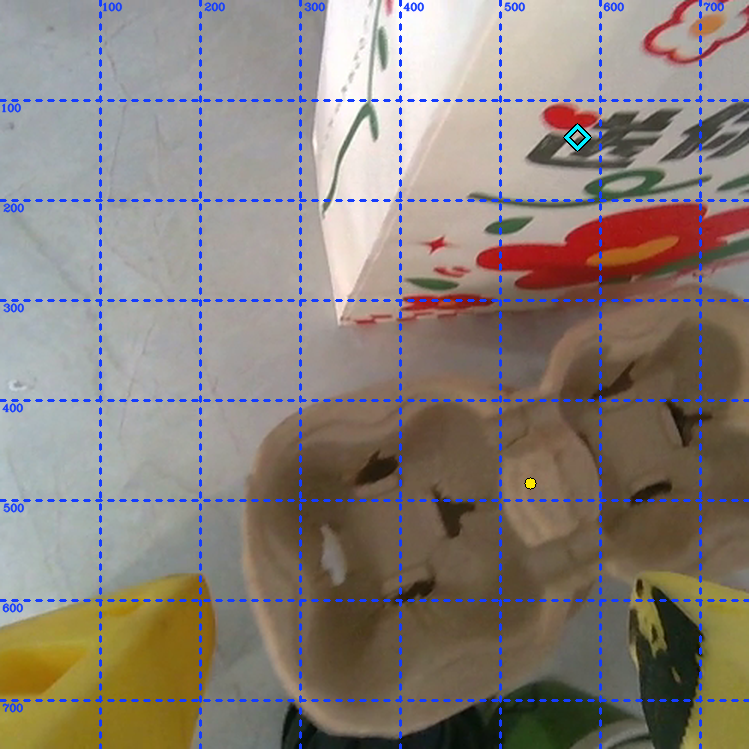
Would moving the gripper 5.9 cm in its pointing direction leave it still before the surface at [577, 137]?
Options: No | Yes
Yes
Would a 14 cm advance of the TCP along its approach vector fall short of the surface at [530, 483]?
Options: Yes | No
No
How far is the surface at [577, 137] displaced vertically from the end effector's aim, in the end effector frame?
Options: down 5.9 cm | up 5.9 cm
up 5.9 cm
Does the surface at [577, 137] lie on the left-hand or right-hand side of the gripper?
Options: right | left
right
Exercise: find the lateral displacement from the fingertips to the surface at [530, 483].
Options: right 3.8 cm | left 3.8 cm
right 3.8 cm
